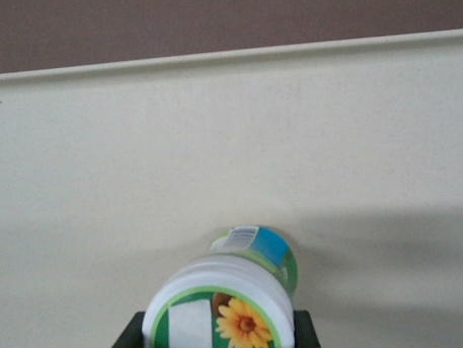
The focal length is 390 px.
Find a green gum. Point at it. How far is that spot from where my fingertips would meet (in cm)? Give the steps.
Where the fingertips would meet: pixel (223, 325), depth ≈ 15.5 cm
Green gum: pixel (220, 340), depth ≈ 13.0 cm
Forward = object depth - fingertip depth = 13.0 - 15.5 = -2.5 cm
Right of the fingertips ≈ 0.1 cm
Down from the fingertips ≈ -0.3 cm
Distance = sqrt(forward^2 + right^2 + down^2) = sqrt((-2.5)^2 + 0.1^2 + (-0.3)^2) = 2.5 cm
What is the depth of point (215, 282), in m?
0.129
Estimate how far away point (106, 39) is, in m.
0.219
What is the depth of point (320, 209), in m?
0.208
